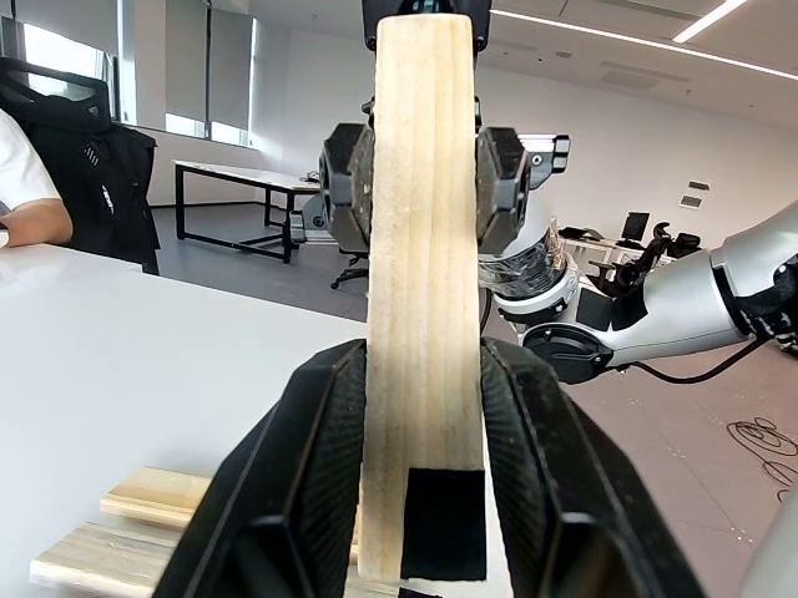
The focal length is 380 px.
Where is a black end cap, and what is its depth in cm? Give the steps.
Location: (444, 523)
Opposite edges: (404, 524), (484, 524)
Size in the image = 484 - 404 = 80 px
Actual size ~ 1.8 cm
Distance = focal length * actual size / size in the image = 380 * 1.8 / 80 = 8.6 cm
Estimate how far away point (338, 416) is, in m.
0.07
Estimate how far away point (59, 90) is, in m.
1.00
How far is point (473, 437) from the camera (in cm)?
9.0
